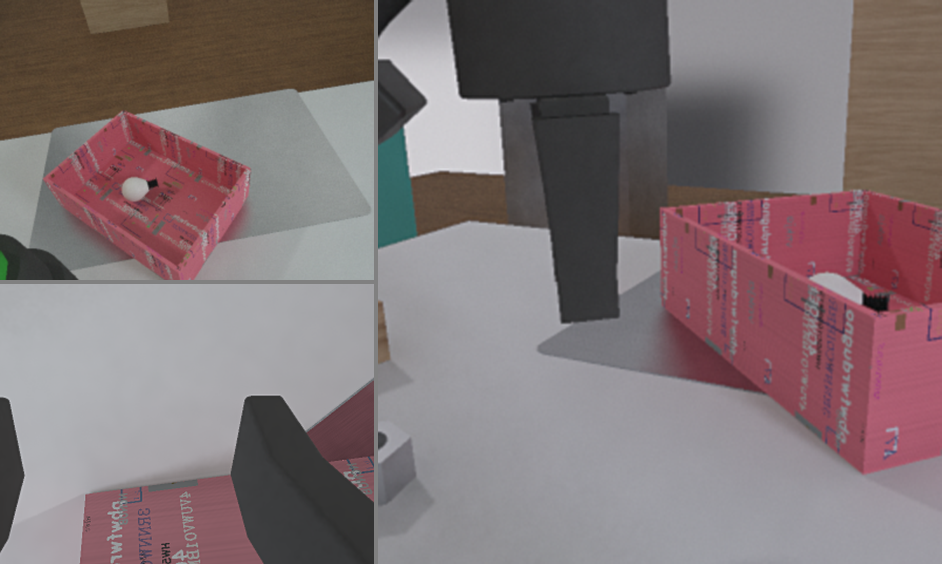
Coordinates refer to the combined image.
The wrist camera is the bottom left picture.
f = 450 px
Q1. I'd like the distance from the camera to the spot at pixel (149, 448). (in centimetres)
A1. Around 21.5 cm

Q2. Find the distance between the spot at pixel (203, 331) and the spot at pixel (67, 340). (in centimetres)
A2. Around 5.4 cm

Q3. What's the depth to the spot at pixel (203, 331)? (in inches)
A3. Around 6.9 in

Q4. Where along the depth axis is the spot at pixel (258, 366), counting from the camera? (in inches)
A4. Around 7.5 in

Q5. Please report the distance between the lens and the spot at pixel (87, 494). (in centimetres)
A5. Around 22.9 cm

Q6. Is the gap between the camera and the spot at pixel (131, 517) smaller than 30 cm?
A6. Yep

